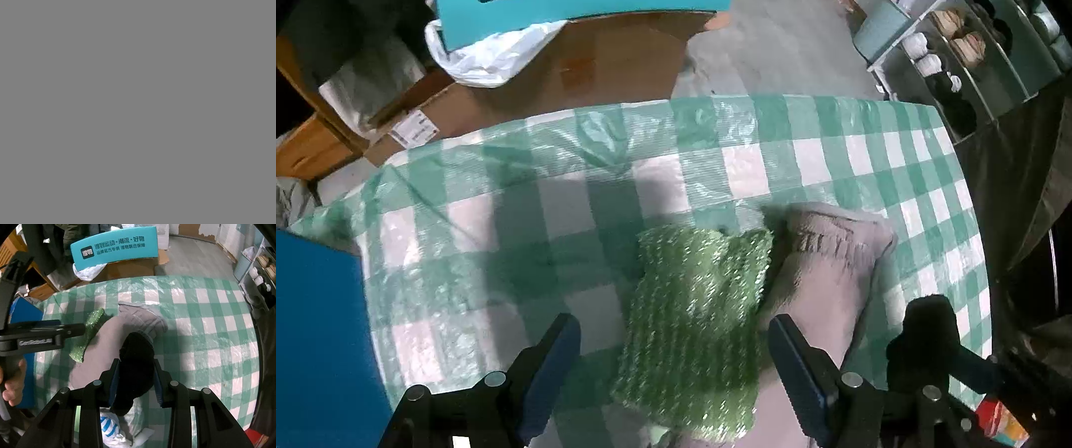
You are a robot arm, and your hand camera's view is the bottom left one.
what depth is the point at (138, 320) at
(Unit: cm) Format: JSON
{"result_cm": 16.4}
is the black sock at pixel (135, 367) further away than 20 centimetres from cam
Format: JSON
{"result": false}
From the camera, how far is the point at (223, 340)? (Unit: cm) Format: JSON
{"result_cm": 18.2}
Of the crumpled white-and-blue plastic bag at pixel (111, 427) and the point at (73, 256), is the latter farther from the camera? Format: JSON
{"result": true}
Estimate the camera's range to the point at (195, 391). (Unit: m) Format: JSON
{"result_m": 0.069}
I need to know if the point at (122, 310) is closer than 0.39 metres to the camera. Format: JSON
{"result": true}
